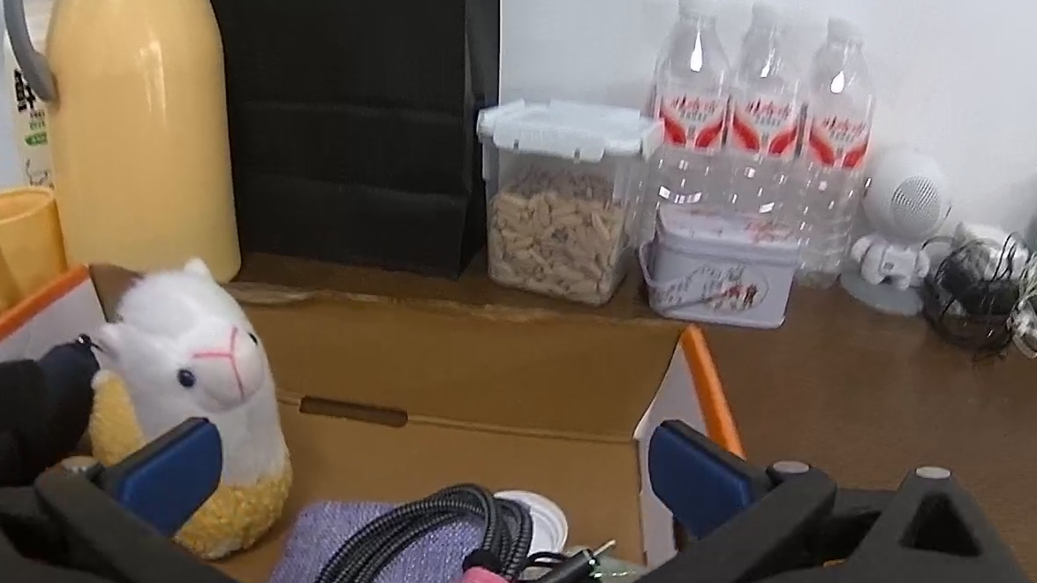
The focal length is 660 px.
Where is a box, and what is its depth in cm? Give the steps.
Location: (566, 168)
Edges: (485, 179), (636, 212)
Size in pixels = √((636 - 485)² + (212 - 179)²) = 155 px
True size ≈ 11.0 cm
Depth = focal length · true size / size in pixels = 660 · 11.0 / 155 = 46.8 cm
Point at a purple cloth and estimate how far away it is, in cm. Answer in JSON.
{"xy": [419, 579], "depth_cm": 22.1}
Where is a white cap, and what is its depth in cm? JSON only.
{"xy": [699, 8], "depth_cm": 46.1}
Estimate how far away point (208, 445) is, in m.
0.118
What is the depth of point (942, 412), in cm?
32.7
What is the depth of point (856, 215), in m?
0.476
